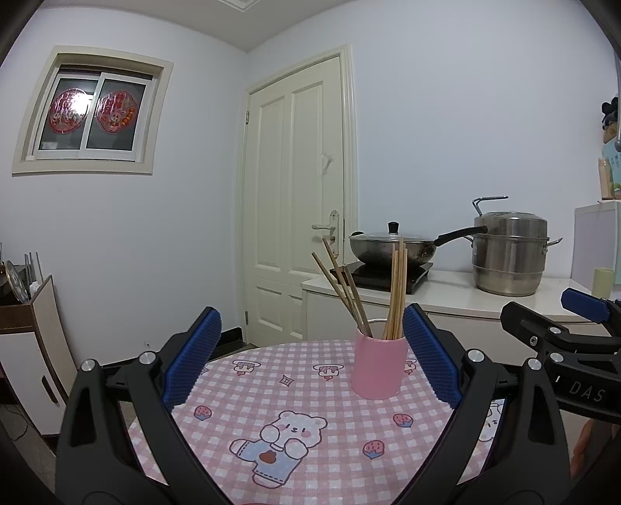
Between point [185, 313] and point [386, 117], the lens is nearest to point [386, 117].
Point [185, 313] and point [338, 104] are 162.5 cm apart.
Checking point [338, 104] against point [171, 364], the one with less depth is point [171, 364].
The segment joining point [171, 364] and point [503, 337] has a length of 62.8 cm.
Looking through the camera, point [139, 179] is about 114.4 cm away.
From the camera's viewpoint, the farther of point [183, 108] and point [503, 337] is point [183, 108].
